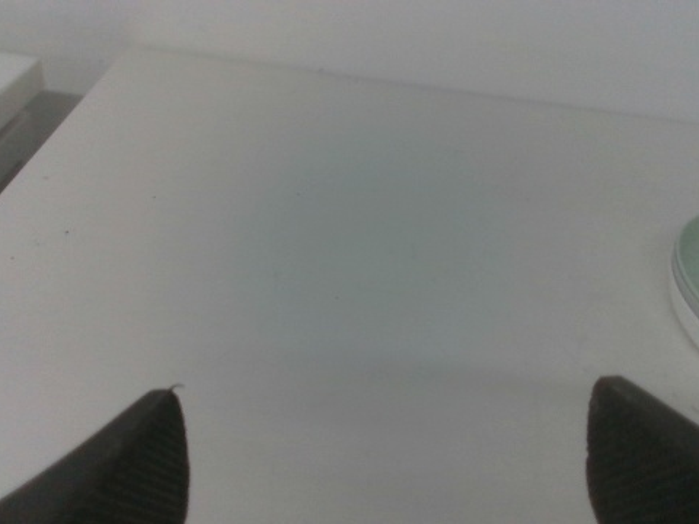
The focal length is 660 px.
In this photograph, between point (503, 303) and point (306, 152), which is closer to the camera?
point (503, 303)

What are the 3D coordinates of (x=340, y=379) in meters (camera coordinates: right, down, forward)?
(-0.004, 0.055, 0.311)

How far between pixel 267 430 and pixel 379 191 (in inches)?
8.18

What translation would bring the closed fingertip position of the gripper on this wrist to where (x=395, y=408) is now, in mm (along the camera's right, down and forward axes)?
(14, 36, 182)

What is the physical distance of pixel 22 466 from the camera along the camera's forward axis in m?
0.26

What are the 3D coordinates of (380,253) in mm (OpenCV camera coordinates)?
(19, -5, 393)

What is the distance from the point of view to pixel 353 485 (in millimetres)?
267

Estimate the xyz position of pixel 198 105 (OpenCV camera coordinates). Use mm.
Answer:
(-117, -122, 518)

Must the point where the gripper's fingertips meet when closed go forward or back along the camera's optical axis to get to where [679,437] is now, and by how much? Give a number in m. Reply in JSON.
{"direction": "back", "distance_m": 0.028}

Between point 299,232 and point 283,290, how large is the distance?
5.4 centimetres

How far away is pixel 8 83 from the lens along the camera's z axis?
506mm

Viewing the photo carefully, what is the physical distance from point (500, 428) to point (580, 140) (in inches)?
13.43

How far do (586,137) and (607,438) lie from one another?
50.4 cm

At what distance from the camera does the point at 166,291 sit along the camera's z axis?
346mm

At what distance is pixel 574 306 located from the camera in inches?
14.89

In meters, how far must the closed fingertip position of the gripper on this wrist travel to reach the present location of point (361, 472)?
0.16

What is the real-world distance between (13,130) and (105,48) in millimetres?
121

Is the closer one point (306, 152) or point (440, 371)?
point (440, 371)

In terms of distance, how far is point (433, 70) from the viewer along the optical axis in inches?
23.25

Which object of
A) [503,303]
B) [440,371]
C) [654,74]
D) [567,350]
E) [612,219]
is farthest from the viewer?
[654,74]

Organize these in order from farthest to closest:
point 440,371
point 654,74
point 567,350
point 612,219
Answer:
1. point 654,74
2. point 612,219
3. point 567,350
4. point 440,371

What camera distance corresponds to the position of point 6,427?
0.27 metres

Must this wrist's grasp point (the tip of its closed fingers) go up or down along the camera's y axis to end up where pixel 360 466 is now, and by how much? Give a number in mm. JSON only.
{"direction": "down", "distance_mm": 54}

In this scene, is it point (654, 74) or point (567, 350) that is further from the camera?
point (654, 74)

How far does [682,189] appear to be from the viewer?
51.1 centimetres

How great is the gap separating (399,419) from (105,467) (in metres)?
0.22

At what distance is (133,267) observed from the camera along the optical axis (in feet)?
1.18
